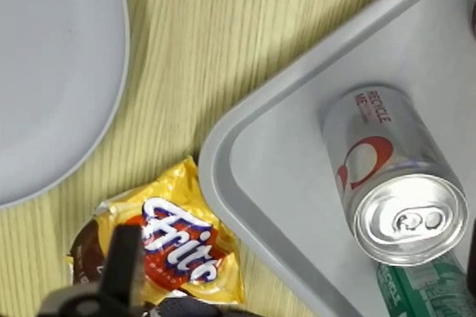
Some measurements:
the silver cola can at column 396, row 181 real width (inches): 2.1
